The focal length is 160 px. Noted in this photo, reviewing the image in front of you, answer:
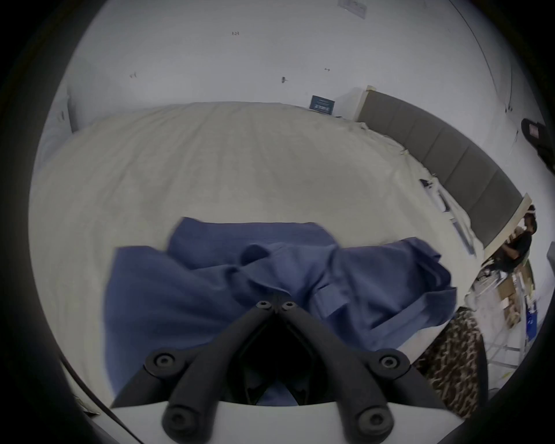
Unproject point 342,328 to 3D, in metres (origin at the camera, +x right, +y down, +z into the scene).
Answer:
(0.060, 0.099, 0.124)

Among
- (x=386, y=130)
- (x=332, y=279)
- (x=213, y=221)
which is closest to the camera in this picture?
(x=332, y=279)

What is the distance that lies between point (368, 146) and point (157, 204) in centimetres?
66.8

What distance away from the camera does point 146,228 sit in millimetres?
150

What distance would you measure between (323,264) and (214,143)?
12.20 inches

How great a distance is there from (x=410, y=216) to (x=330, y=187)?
20.6 cm

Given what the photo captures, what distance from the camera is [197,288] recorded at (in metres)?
0.119

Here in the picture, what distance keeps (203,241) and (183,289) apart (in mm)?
52

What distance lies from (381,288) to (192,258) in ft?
0.665

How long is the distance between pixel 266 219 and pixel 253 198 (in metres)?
0.038

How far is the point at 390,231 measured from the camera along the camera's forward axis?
0.238 metres

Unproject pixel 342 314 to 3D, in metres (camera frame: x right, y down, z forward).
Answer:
(0.060, 0.086, 0.130)

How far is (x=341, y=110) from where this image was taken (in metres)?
0.970

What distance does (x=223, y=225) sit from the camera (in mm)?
169

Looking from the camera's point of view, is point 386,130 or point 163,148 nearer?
point 163,148

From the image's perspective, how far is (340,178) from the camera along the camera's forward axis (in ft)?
1.005

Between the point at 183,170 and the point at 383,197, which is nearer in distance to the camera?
the point at 183,170

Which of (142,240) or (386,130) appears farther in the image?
(386,130)

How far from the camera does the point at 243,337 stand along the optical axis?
6.1cm

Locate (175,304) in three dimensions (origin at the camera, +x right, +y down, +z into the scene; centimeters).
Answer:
(-8.5, 6.8, 10.8)

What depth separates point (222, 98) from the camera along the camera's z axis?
30.56 inches

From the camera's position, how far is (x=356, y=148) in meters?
0.473

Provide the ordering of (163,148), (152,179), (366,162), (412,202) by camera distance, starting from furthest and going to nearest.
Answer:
(366,162) > (412,202) > (163,148) > (152,179)
